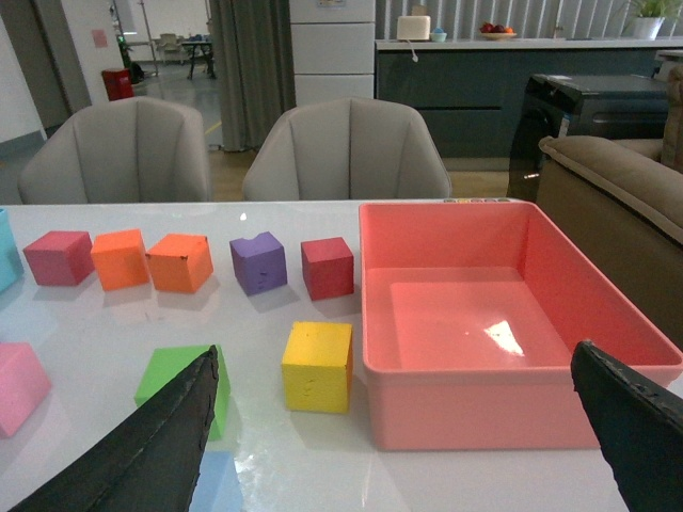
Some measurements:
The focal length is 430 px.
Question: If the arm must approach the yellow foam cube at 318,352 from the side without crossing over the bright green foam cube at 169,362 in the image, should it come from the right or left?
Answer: Right.

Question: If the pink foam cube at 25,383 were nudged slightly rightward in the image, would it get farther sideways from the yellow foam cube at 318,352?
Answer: No.

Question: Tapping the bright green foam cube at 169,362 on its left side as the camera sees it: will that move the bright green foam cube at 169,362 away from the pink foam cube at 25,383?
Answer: Yes.

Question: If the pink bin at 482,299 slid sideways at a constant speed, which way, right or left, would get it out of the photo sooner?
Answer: Right.

